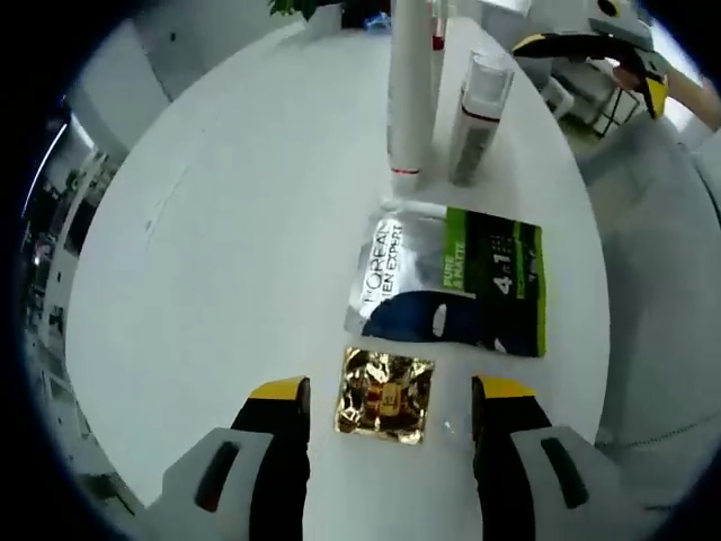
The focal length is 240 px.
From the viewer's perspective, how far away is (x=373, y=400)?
15.1 centimetres

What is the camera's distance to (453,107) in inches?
9.99

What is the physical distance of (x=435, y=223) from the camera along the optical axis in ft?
0.620

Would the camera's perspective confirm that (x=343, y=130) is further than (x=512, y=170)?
Yes

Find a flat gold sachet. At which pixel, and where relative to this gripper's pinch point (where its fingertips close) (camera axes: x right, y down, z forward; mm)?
(385, 395), offset (4, 31, 28)

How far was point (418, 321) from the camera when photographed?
6.44 inches

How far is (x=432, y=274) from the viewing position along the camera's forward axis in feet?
0.572

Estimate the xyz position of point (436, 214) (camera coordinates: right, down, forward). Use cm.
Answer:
(4.4, -5.3, 19.2)

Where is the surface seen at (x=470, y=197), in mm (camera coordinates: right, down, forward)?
(80, -74, 202)

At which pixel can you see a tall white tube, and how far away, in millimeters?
[408,90], 101 millimeters

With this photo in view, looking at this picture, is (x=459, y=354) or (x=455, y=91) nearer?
(x=459, y=354)

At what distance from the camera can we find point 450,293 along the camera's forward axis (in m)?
0.169

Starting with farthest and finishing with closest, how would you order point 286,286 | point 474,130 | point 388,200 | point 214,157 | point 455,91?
point 455,91 → point 214,157 → point 388,200 → point 286,286 → point 474,130

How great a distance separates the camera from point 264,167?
0.738ft

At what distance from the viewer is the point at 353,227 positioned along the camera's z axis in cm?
19.4

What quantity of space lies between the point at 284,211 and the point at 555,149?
1.164 feet

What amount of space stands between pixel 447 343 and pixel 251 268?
17.1cm

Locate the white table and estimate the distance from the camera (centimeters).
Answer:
(225, 225), 20.2 centimeters

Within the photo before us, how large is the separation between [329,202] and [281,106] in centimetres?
23.5

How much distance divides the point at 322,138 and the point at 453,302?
226 mm

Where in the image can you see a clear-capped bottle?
[479, 113]
